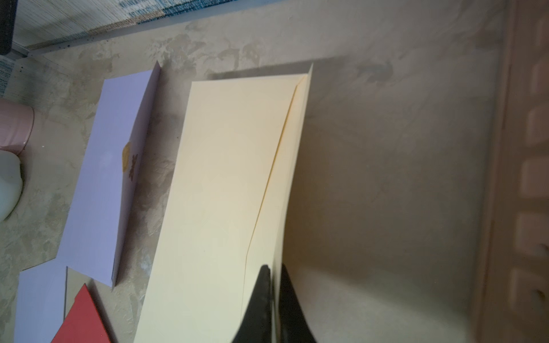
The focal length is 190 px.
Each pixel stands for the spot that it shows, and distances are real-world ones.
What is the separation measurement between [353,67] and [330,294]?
145 mm

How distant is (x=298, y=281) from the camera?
0.127m

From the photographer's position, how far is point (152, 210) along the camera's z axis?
0.187 metres

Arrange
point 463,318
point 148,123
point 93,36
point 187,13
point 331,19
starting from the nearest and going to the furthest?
point 463,318
point 331,19
point 148,123
point 187,13
point 93,36

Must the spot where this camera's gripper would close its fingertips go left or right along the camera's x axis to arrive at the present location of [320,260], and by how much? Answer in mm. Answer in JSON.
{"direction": "right", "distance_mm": 31}

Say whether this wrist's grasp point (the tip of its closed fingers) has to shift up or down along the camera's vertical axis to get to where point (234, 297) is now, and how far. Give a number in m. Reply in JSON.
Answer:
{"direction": "down", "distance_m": 0.036}

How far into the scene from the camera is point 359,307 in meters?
0.112

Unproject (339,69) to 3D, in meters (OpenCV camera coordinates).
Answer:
(0.051, -0.069, 0.143)

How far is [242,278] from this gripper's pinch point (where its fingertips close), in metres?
0.054

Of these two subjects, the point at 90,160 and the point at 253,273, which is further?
the point at 90,160

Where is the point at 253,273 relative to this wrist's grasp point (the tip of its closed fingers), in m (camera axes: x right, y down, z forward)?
(-0.013, 0.018, 0.042)

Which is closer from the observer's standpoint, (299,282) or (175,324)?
(299,282)

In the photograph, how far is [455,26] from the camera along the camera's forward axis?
12.1 cm

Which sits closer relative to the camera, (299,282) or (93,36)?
(299,282)

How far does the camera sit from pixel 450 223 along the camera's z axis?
10.4 cm

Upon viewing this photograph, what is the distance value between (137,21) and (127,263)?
299 mm

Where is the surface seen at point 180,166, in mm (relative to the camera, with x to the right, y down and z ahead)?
(-84, -3, 179)

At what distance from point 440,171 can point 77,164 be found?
38.3cm

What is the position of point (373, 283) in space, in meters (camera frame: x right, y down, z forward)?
(0.059, 0.062, 0.112)

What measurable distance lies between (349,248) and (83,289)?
0.265m

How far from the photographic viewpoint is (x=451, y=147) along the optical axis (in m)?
0.111

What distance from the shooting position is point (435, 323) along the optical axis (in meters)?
0.099

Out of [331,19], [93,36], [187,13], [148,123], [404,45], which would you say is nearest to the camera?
[404,45]

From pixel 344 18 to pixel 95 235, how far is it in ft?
1.024

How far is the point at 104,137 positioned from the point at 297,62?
249 mm

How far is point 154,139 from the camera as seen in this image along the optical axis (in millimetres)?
205

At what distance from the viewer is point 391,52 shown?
132mm
